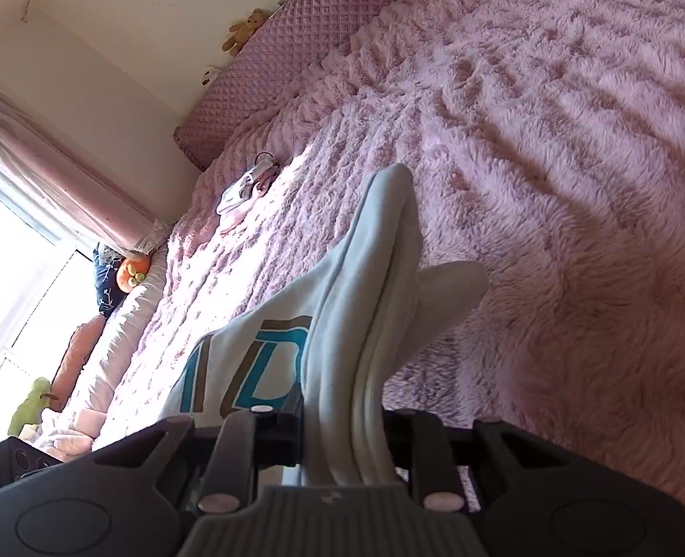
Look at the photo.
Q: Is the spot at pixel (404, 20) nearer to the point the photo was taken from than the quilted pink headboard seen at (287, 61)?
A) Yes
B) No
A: A) Yes
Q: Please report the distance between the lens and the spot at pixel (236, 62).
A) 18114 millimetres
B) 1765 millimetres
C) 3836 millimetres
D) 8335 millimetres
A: B) 1765 millimetres
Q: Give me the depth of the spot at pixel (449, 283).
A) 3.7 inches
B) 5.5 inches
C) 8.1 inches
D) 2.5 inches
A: B) 5.5 inches
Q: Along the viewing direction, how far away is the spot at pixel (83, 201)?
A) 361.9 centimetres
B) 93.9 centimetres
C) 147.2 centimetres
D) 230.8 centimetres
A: C) 147.2 centimetres
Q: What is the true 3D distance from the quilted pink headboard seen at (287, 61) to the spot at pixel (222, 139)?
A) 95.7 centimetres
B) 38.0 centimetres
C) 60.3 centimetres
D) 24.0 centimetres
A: C) 60.3 centimetres
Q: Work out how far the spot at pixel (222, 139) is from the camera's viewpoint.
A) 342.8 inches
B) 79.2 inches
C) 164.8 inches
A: B) 79.2 inches
